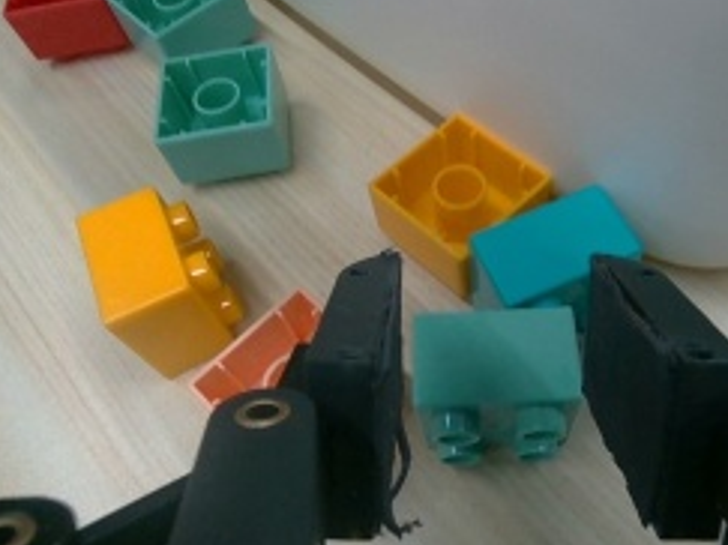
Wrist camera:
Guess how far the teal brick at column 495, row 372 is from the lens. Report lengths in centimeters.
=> About 11.9 centimeters.
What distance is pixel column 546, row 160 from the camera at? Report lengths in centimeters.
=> The depth is 15.0 centimeters.
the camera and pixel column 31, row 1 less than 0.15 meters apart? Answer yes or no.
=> no
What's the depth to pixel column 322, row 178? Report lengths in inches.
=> The depth is 7.4 inches.
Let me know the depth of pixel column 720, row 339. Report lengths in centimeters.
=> It's 7.0 centimeters away.
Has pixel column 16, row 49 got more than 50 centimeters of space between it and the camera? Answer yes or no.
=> no
